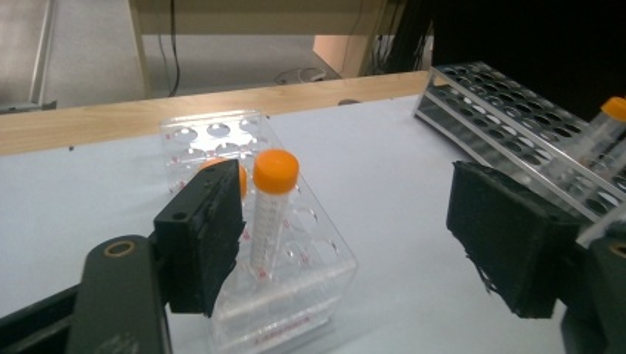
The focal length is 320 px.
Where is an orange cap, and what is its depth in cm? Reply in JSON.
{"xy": [276, 165], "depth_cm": 14.5}
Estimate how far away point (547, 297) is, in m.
0.072
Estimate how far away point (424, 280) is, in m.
0.256
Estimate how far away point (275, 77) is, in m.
1.914
